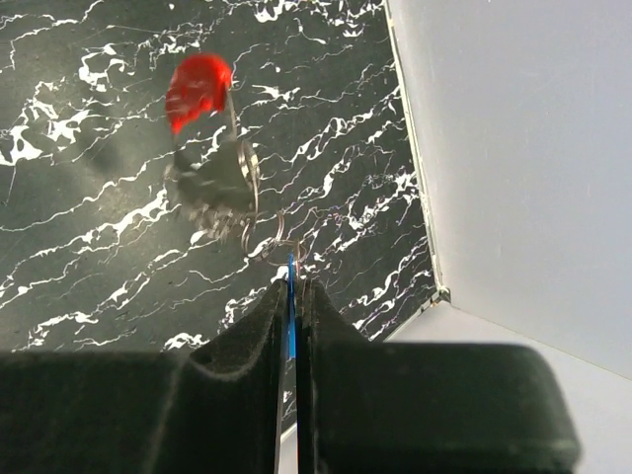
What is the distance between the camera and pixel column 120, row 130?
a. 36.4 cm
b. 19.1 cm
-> a. 36.4 cm
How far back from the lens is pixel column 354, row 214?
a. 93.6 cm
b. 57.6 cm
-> b. 57.6 cm
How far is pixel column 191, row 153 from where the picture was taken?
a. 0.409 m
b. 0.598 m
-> a. 0.409 m
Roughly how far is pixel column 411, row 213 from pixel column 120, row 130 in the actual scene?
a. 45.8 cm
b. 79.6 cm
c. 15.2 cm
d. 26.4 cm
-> a. 45.8 cm
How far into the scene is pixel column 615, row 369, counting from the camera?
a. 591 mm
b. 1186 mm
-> a. 591 mm
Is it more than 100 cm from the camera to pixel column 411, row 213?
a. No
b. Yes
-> a. No
